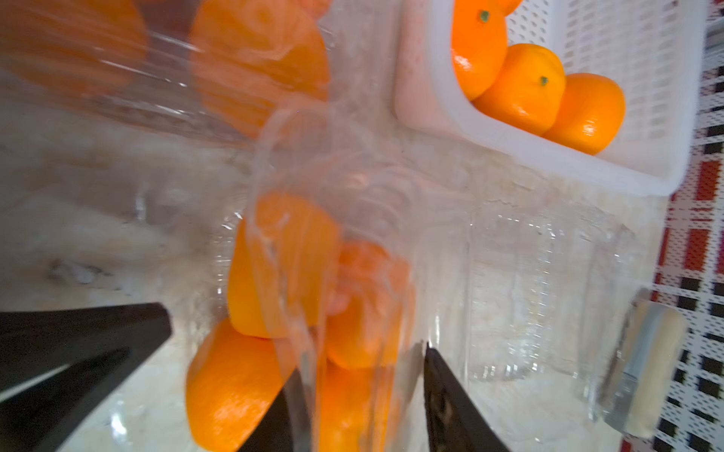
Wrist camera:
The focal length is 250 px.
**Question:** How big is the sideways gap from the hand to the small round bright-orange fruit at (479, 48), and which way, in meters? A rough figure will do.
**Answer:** Around 0.08 meters right.

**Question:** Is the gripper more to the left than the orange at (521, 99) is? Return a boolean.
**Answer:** true

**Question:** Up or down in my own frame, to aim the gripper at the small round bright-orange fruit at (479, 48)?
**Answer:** You'd move up.

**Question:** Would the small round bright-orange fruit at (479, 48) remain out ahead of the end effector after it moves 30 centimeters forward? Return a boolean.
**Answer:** false

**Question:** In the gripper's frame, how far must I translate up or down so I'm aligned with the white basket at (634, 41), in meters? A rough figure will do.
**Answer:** Move the gripper 0.12 meters up.

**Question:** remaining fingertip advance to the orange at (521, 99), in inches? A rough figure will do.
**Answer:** The orange at (521, 99): 6 inches.

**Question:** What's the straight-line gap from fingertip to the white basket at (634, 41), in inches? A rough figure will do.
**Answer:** Approximately 14 inches.

